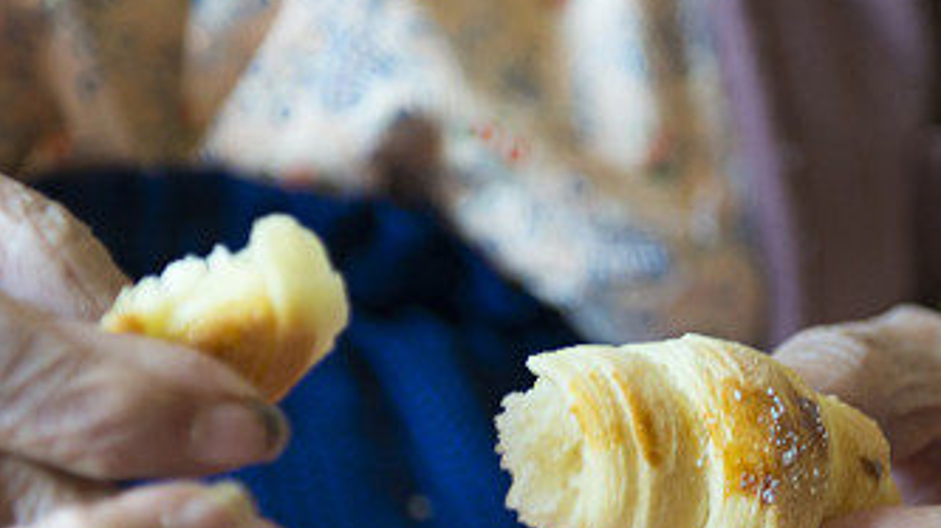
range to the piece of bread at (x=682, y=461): 0.402 m.
